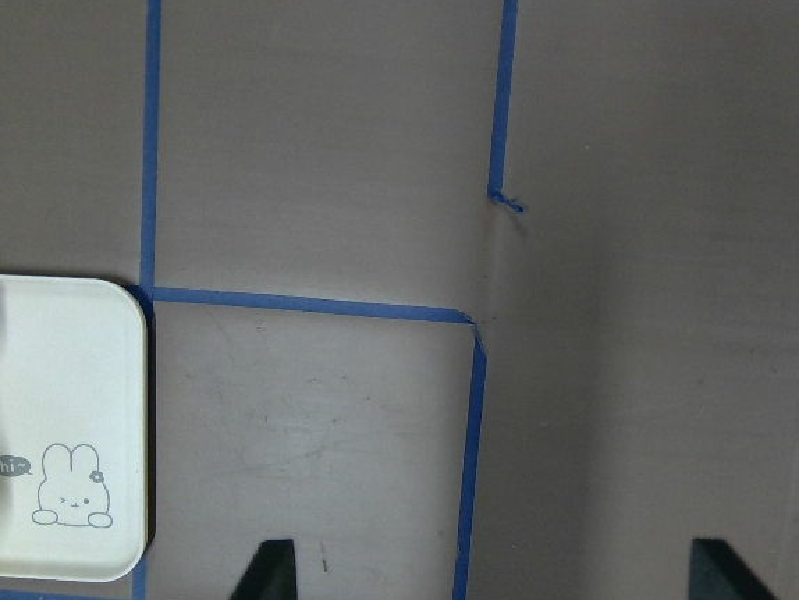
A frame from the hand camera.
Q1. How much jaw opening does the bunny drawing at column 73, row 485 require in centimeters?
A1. 4.7 centimetres

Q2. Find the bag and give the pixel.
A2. not found

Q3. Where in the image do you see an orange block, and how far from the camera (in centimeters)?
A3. no orange block in this image

